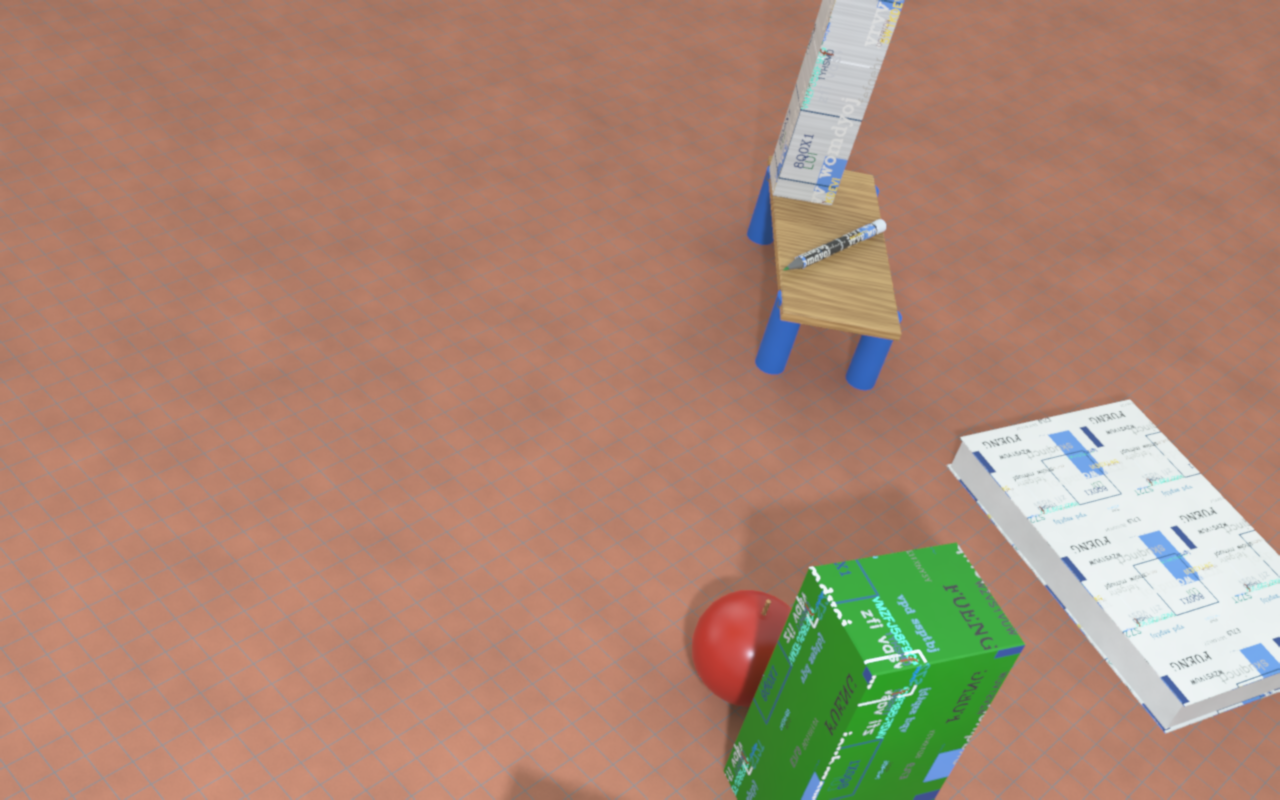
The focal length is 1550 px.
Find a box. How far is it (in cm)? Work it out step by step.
Pixel: (875, 681)
Edge pixels: (778, 642), (977, 726)
Size in the image = √((977 − 778)² + (726 − 642)²) = 216 px
Real size ≈ 10.3 cm
Distance = focal length × real size / size in the image = 1550 × 10.3 / 216 = 73.9 cm
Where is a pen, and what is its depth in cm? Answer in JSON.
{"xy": [837, 245], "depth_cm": 108.7}
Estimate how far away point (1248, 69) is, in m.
1.620
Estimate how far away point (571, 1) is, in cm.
141.8
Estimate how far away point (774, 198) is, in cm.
113.0
